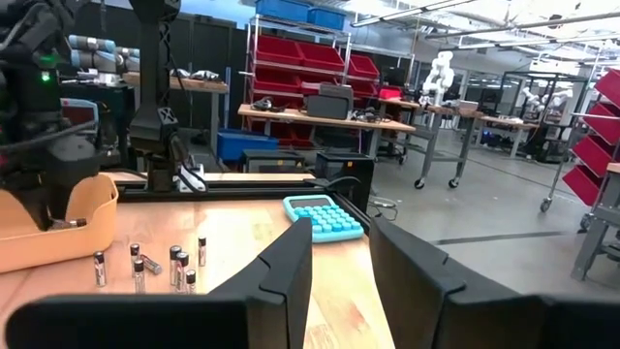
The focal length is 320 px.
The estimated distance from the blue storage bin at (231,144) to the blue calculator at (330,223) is 226 cm.
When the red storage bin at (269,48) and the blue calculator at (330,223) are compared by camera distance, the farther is the red storage bin.
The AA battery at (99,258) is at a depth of 36 cm.
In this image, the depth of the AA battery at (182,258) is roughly 37 cm.
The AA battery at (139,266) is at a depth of 36 cm.
